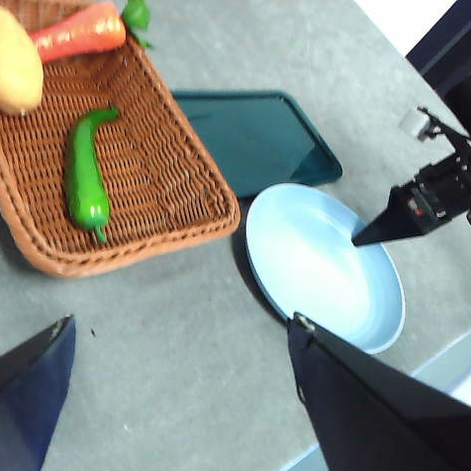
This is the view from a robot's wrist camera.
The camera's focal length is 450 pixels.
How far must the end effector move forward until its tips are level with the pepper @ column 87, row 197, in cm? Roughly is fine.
23 cm
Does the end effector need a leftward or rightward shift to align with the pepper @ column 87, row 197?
left
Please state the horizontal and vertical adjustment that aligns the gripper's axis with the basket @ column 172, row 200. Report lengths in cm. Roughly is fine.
1 cm to the left, 4 cm down
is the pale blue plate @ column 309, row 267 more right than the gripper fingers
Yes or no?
yes
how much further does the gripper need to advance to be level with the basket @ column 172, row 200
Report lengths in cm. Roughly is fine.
29 cm
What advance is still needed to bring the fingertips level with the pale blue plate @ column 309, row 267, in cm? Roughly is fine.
33 cm
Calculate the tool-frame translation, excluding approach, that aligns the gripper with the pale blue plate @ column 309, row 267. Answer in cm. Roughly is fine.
14 cm to the right, 13 cm down
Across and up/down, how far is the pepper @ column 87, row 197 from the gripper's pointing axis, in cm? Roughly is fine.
8 cm to the left, 2 cm down
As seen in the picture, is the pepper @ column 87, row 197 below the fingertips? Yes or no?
no
